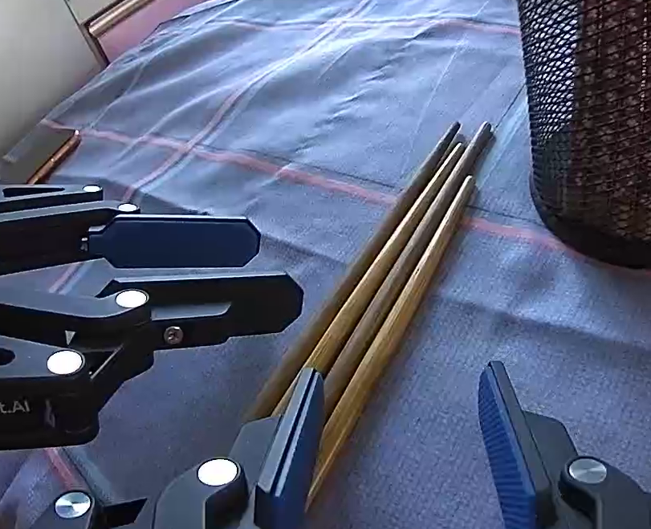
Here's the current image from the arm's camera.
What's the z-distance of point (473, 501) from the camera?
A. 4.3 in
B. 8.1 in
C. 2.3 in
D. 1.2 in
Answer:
A
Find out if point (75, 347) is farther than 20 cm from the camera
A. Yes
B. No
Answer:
B
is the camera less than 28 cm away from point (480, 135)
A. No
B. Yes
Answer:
B
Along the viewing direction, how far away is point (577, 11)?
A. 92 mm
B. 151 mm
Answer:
A
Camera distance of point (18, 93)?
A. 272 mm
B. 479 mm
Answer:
B
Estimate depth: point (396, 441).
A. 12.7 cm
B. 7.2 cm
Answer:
A
